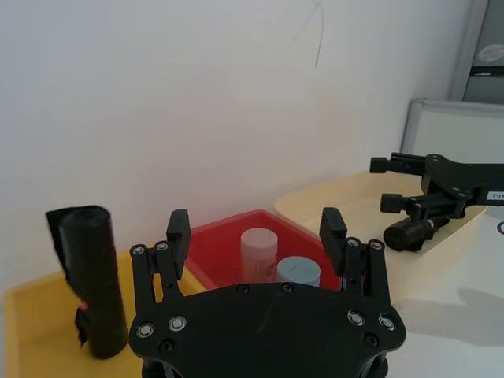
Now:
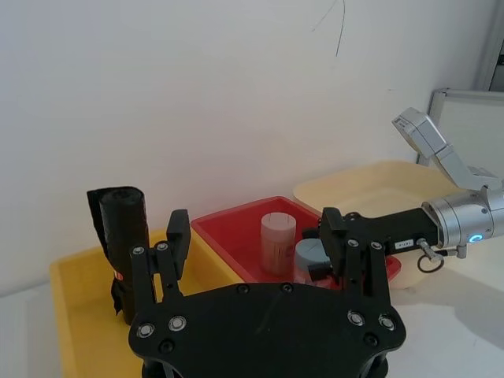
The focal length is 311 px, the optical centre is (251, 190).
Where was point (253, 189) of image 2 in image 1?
[233, 202]
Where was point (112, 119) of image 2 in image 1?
[76, 130]
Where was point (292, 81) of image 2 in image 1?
[272, 90]
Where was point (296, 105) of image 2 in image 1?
[276, 115]
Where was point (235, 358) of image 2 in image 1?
on the gripper
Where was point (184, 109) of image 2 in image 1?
[157, 120]
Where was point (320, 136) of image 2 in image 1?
[300, 147]
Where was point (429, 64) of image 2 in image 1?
[406, 75]
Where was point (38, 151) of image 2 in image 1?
out of view
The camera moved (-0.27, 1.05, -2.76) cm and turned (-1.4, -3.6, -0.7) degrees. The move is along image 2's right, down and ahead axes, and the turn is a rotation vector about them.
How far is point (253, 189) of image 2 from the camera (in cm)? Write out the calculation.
Same point in image 1: (233, 202)
Lens distortion: small
Corrected for the turn = (233, 202) rotated by (1.4, 3.6, 0.7) degrees = (252, 194)
Shift in y = 194 - 189 = 5 px, too small to triangulate
Depth by eye ~ 61.4 cm
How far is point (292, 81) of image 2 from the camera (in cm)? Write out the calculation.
Same point in image 1: (272, 90)
Lens distortion: small
Corrected for the turn = (272, 90) rotated by (1.4, 3.6, 0.7) degrees = (293, 81)
Shift in x = 293 - 292 = 1 px, too small to triangulate
Depth by eye ~ 58.2 cm
